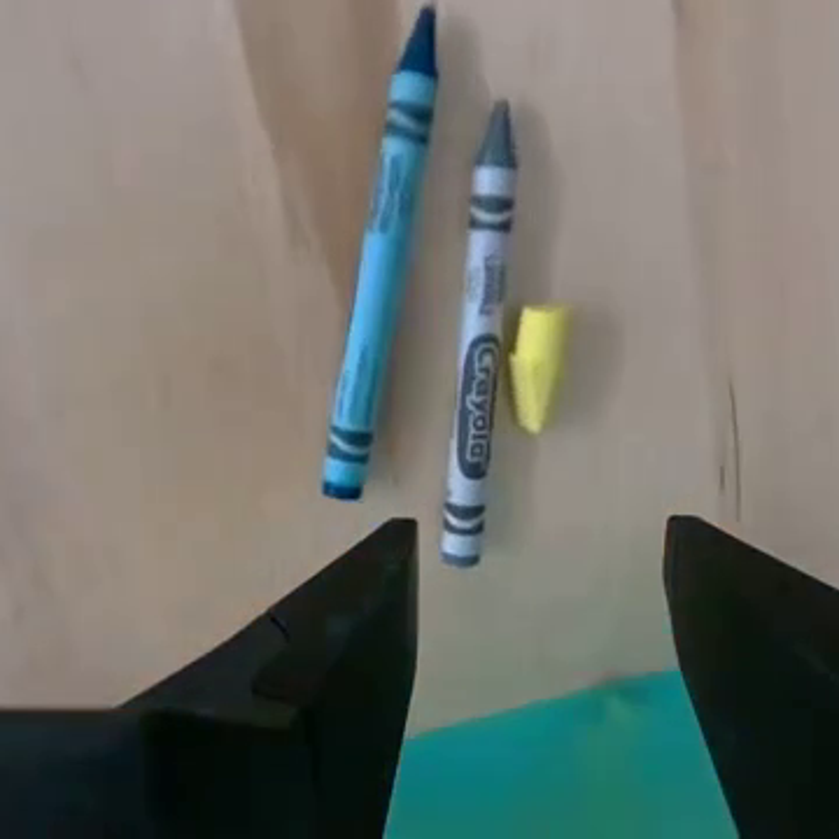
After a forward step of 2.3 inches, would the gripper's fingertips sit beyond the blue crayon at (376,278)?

Yes

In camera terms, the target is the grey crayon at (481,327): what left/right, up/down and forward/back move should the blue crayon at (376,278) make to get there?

Right: 0.8 inches, down: 0.3 inches, forward: 0.3 inches

